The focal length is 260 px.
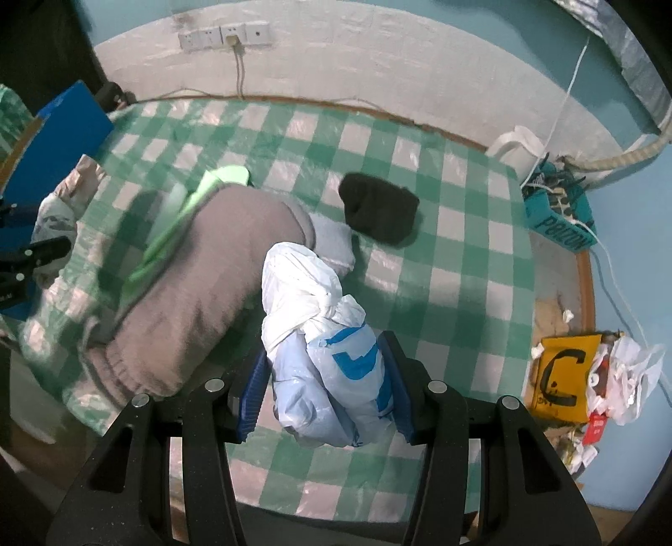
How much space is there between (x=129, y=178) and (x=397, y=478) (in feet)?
1.375

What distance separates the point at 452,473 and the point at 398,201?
0.191 metres

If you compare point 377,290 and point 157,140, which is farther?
point 157,140

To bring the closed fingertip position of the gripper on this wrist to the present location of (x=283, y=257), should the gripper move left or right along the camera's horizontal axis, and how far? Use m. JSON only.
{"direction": "left", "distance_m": 0.019}

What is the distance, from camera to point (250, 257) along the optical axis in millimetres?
164

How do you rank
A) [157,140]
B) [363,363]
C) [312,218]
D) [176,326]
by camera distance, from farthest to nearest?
[157,140] → [312,218] → [176,326] → [363,363]

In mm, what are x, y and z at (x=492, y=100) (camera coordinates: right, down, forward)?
(508, -520, 534)

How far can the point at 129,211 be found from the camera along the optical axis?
224mm

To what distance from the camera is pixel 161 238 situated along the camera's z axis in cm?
20.2

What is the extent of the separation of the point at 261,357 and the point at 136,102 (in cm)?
131.8

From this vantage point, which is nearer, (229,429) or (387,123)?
(229,429)

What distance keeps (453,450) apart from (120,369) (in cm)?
18.6

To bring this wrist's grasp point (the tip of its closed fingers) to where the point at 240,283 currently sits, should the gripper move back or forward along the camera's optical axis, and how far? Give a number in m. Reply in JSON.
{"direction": "forward", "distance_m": 0.028}

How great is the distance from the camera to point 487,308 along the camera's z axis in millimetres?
207

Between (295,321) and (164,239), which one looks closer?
(295,321)

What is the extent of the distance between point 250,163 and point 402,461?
0.318 metres

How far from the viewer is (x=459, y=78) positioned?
1.683 ft

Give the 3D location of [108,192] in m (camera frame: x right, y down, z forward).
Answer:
(-0.263, -0.096, 0.223)

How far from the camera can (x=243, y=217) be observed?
18.4cm

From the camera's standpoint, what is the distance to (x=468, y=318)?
20.7 cm

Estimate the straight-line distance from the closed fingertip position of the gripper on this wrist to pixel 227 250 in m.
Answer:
0.094

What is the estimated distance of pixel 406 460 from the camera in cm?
16.6

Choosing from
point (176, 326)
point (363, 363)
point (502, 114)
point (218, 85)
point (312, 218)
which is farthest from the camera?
point (218, 85)

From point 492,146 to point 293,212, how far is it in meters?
0.664

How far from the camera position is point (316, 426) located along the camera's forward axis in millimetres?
76

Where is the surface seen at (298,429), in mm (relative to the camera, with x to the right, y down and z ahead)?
(-9, 53, 75)

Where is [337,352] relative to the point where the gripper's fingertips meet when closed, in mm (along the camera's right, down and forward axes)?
(3, -9, -44)
